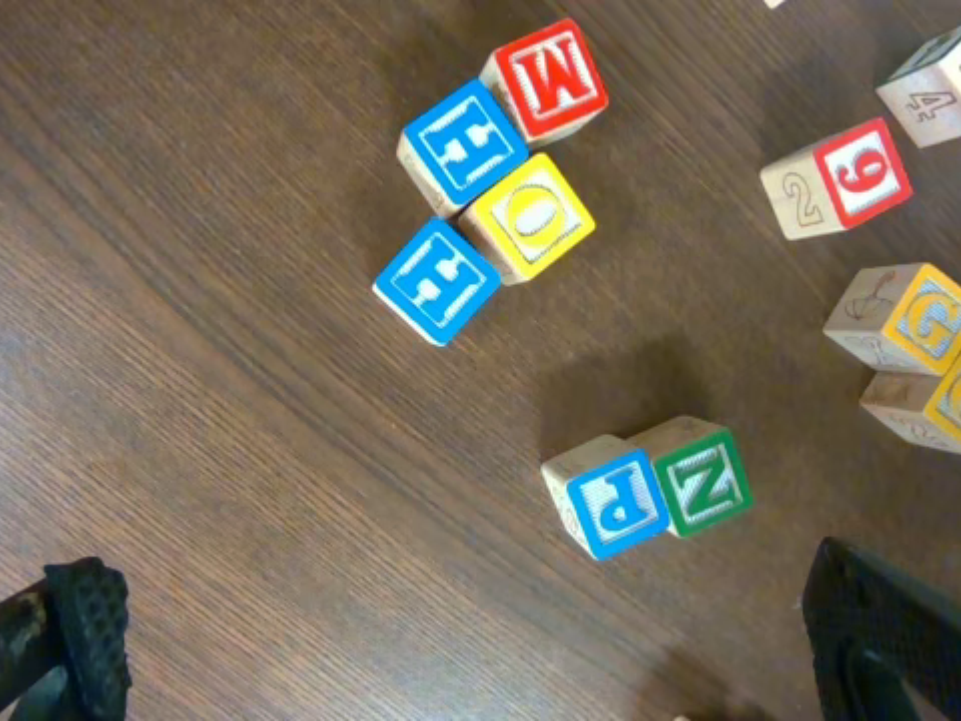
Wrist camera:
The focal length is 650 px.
Always grabbing the rightmost remaining item in view, which of the blue block seen at (615, 493) or the blue-faced cube seen at (437, 283) gets picked second?
the blue-faced cube

When pixel columns are numbered from the left, which object has the smaller column index, the blue-faced cube seen at (437, 283) or the blue block seen at (615, 493)?
the blue-faced cube

If fog creeps into the image from the top edge, which of the blue-faced cube seen at (437, 283) or the blue block seen at (615, 493) is swallowed first?
the blue-faced cube

